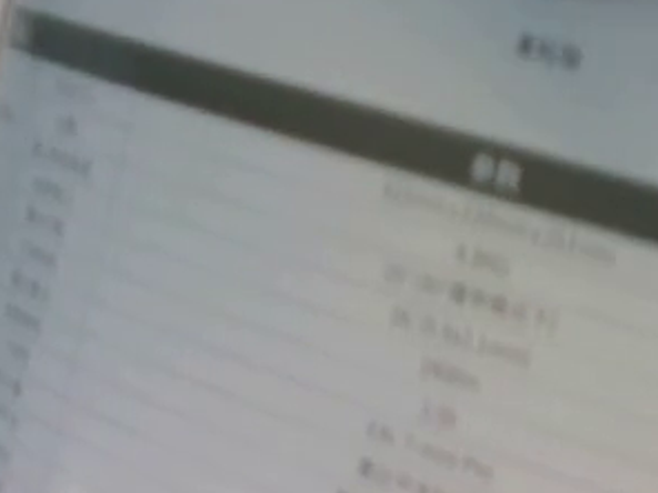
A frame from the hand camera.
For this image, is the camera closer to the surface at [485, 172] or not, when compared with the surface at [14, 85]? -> Yep
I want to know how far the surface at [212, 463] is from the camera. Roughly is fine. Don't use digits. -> Eight inches
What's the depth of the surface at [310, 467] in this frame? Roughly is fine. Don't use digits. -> Eight inches
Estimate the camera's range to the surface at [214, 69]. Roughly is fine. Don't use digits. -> Eight inches
